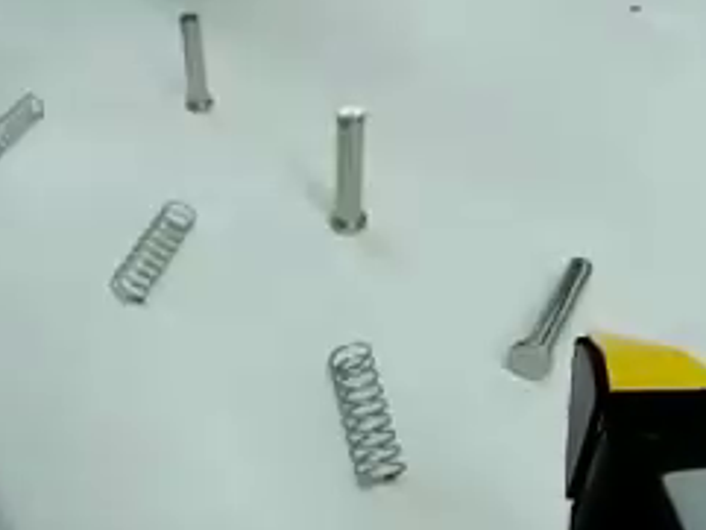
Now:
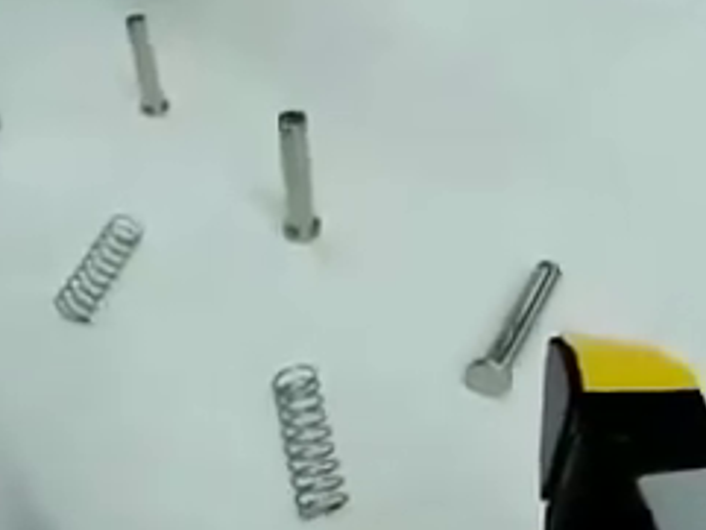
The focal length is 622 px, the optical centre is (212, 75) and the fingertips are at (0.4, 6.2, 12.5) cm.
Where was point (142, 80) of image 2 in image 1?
[190, 77]
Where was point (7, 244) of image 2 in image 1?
[53, 228]
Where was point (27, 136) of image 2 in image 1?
[70, 126]
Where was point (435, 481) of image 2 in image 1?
[482, 455]
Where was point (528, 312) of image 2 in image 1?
[565, 301]
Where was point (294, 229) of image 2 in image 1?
[341, 222]
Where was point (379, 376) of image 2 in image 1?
[427, 359]
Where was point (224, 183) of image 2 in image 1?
[270, 177]
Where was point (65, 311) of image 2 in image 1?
[119, 292]
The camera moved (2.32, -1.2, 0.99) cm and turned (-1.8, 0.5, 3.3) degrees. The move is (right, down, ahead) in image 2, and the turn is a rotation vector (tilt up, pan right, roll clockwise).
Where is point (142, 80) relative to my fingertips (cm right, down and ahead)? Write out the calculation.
Same point in image 1: (190, 77)
Lens distortion: small
With the camera's turn undone = (190, 77) rotated by (1.8, -0.5, -3.3) degrees = (184, 59)
Shift in x = 184 - 142 = 42 px
Pixels from centre = 184 - 212 = -28 px
Depth = (focal length * move right - pixels from centre * move ahead) / shift = (622 * 2.32 - (-28) * 0.99) / 42 = (1443.04 - (-27.72)) / 42 = 1470.76 / 42 = 35.0 cm
Right of the camera = (x - centre x) * depth / focal length = (142 - 212) * 35.0 / 622 = -3.9 cm
Down from the camera = (y - centre y) * depth / focal length = (80 - 75) * 35.0 / 622 = 0.3 cm
From the fingertips = (right, down, depth) - fingertips = (-3.9, 0.3, 35.0) - (0.4, 6.2, 12.5) = (-4.3, -5.9, 22.5) cm
Would the fingertips close on that exact spot? no
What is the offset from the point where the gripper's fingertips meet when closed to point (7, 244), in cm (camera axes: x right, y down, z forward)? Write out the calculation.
Same point in image 1: (53, 228)
Lens distortion: too large to triangulate
Estimated depth ≈ 27.6 cm
Right of the camera ≈ -9.7 cm
Down from the camera ≈ 8.0 cm
From the fingertips = (right, down, depth) - fingertips = (-9.7, 8.0, 27.6) - (0.4, 6.2, 12.5) = (-10.1, 1.8, 15.1) cm
Would the fingertips close on that exact spot? no
